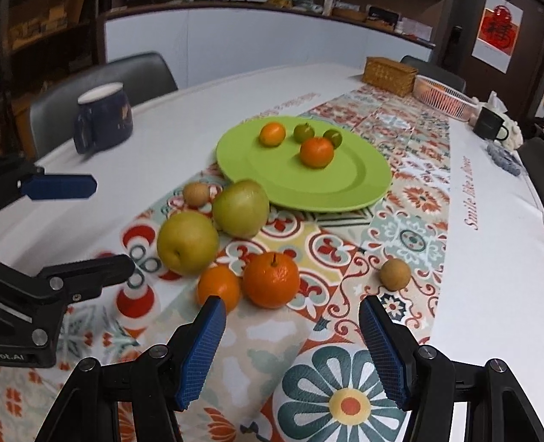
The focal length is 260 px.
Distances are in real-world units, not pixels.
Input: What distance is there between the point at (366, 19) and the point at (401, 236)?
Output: That's roughly 201.7 cm.
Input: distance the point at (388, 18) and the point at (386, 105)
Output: Best guess: 159.8 cm.
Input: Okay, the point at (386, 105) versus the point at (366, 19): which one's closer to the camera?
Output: Should be the point at (386, 105).
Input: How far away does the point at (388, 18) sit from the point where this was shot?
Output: 140.9 cm or so.
